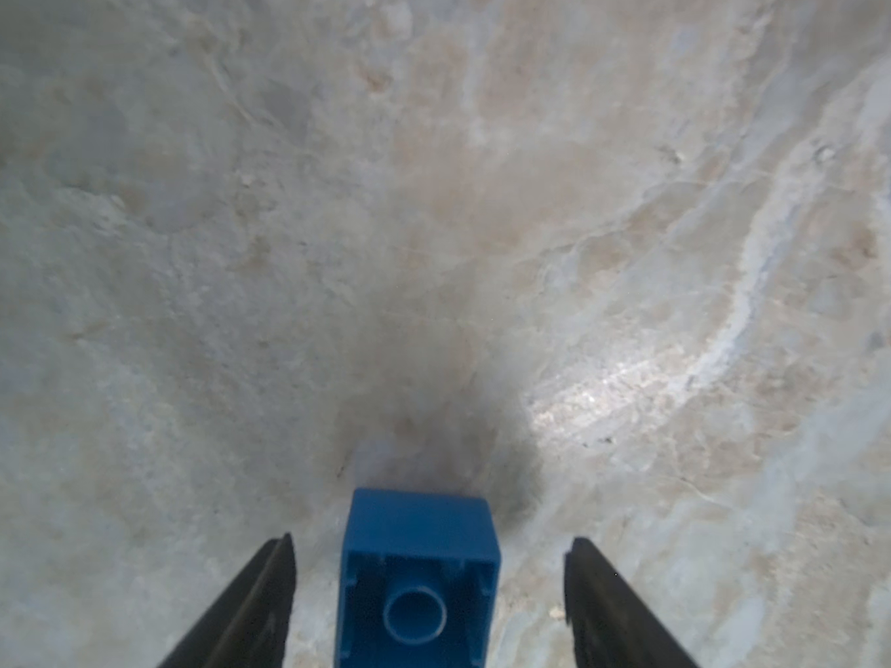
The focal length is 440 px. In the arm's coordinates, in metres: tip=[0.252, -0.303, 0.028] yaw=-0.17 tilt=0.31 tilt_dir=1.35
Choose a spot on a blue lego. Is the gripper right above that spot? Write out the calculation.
Blue lego: at (419, 541)
Spot straight below the gripper: (425, 564)
Gap right in the picture ≈ -0.001 m
Gap up in the picture ≈ 0.008 m
Picture right, in the arm's axes = (cos(yaw), sin(yaw)) = (cos(-0.17), sin(-0.17)) = (0.986, -0.169)
Picture up, in the arm's axes = (-sin(yaw), cos(yaw)) = (0.169, 0.986)
Move = gap right × picture right + gap up × picture up = -0.001 × (0.986, -0.169) + 0.008 × (0.169, 0.986) = (0.000, 0.008) m
Goal = tip + move = (0.252, -0.303) + (0.000, 0.008) = (0.252, -0.295) m
Length of the move = √(0.000² + 0.008²) = 0.008 m
Lined up (within 0.02 m)? 0.008 < 0.02, so yes
